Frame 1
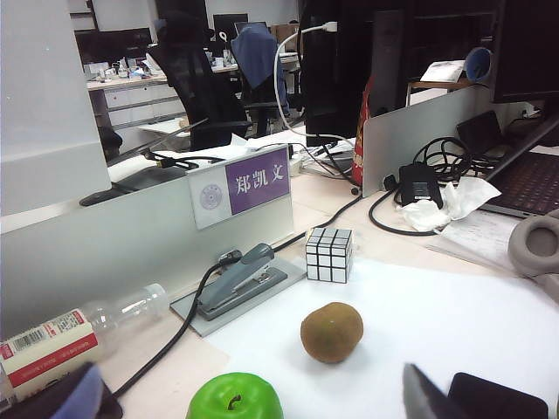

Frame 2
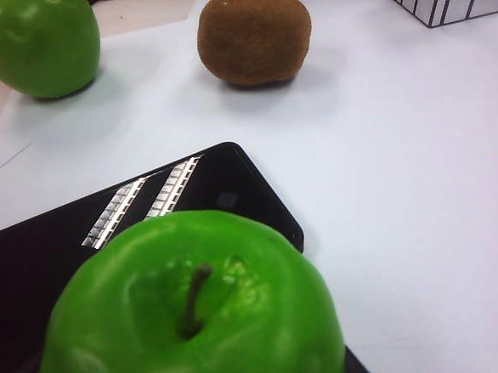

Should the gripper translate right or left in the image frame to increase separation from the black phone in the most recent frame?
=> right
